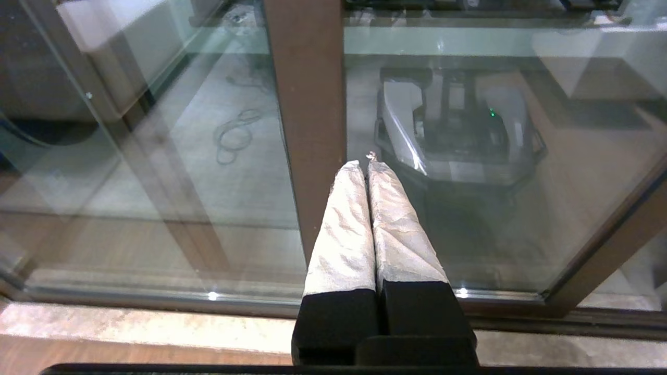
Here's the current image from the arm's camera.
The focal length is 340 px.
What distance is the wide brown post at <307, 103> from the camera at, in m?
0.360 m
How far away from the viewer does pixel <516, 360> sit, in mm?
882 mm
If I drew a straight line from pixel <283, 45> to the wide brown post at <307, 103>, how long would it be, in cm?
6.6 cm
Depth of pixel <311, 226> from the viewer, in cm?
52.3 cm
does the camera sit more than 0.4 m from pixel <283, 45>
nope
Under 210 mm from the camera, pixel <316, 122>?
nope
